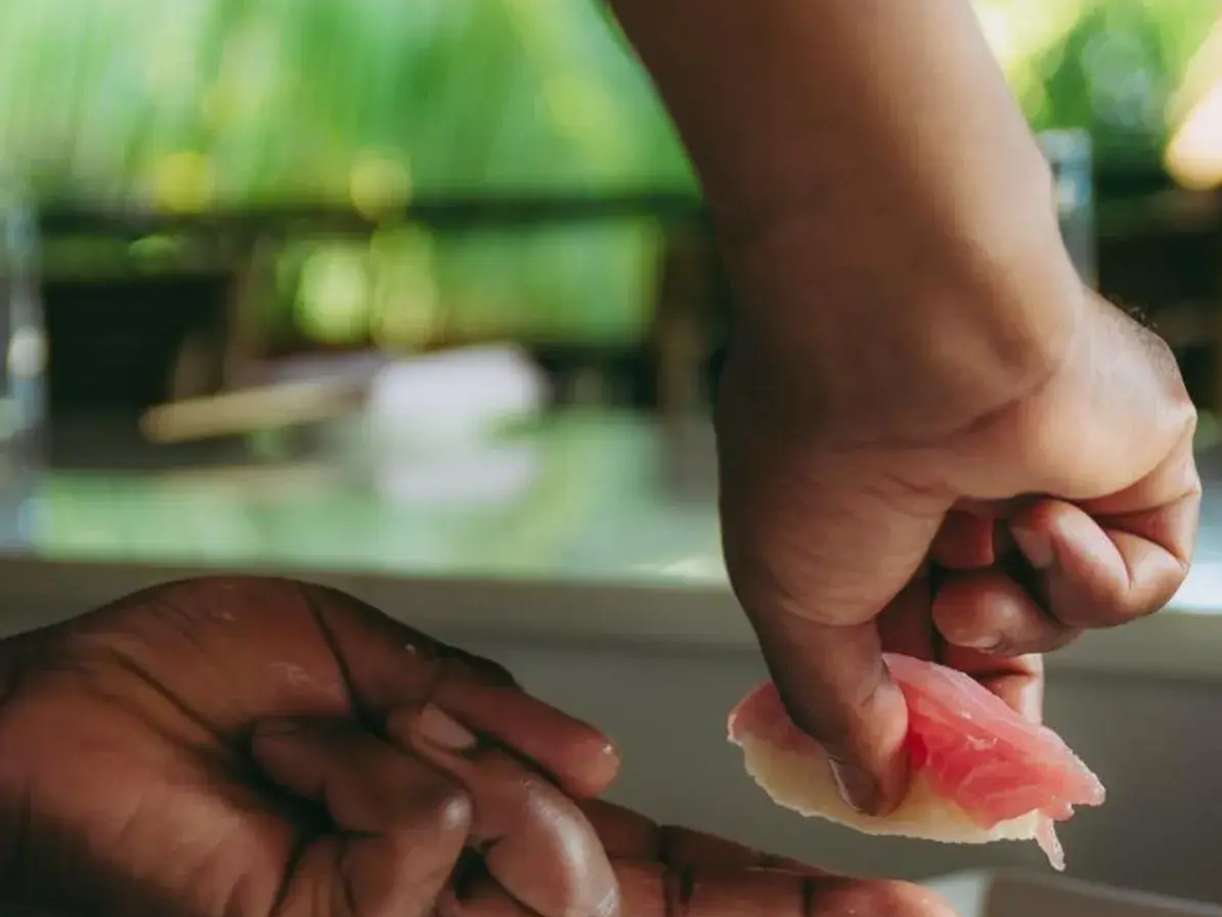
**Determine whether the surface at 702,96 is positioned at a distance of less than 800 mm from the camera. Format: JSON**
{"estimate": true}

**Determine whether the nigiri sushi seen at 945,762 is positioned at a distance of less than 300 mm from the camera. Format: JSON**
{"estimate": false}

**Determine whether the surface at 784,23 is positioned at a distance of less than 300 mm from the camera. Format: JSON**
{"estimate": false}

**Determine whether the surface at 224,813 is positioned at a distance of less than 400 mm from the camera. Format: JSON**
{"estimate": false}

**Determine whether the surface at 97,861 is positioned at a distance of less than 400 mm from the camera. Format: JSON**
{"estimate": false}

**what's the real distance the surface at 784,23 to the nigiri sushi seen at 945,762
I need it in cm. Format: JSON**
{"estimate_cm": 16.3}

